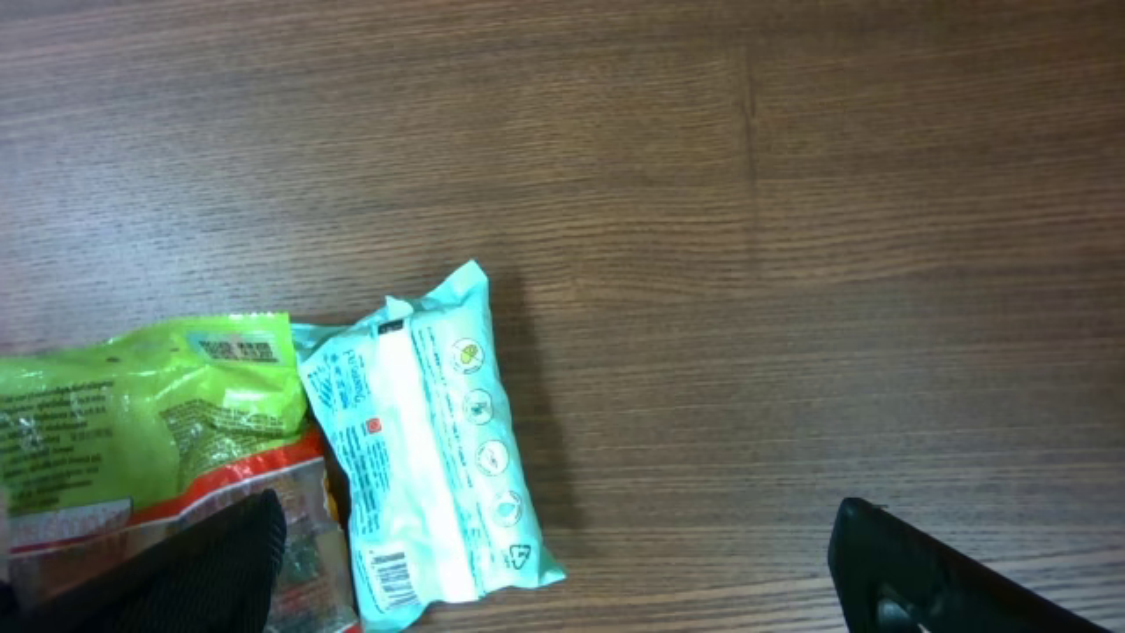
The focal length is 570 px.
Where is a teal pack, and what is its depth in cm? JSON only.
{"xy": [399, 375], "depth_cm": 20.7}
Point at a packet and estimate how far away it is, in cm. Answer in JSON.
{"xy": [153, 428], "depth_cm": 22.5}
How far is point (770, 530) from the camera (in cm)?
23.1
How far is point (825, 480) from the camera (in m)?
0.231
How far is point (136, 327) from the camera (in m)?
0.239
